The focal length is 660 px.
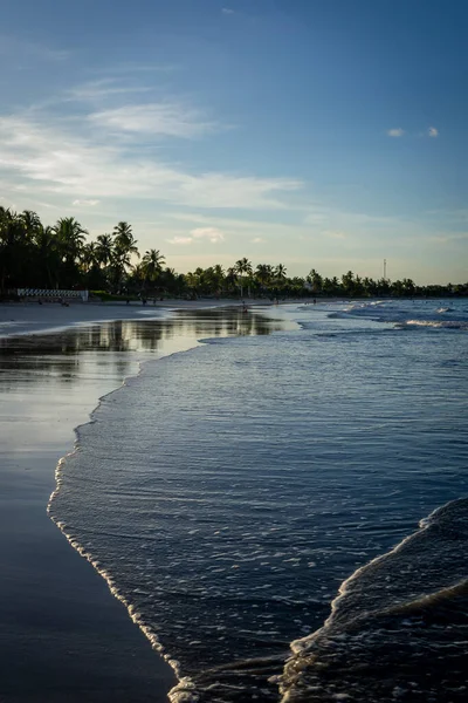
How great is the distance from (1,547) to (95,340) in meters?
21.3

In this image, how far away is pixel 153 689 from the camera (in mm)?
2924

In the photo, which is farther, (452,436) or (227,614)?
(452,436)

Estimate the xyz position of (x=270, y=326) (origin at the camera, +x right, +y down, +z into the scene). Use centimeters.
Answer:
(236, -161, 4238)

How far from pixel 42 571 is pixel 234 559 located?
122cm

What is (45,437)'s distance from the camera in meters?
7.99

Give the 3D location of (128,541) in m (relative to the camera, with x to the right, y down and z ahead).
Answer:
(-0.74, 1.33, 4.64)

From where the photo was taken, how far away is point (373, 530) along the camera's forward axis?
4.93 meters

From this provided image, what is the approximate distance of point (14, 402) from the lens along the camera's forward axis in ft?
34.1

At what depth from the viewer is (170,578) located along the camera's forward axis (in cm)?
405

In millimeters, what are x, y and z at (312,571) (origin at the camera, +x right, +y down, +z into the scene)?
(498, 1384, 4168)

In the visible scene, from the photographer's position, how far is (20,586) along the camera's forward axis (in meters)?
3.87

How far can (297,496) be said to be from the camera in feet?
18.8

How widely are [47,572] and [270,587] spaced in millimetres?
1382

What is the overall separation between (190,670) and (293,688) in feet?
1.60

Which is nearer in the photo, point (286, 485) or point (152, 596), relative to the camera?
point (152, 596)

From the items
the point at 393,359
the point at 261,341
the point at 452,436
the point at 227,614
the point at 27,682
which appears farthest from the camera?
the point at 261,341

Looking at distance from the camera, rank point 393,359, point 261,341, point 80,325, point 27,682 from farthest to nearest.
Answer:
point 80,325 > point 261,341 > point 393,359 > point 27,682

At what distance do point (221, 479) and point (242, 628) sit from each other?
278 centimetres

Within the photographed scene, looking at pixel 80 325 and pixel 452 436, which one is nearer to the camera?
pixel 452 436

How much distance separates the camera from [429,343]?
27125mm

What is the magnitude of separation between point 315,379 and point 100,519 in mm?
9623

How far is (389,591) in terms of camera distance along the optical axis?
392 centimetres
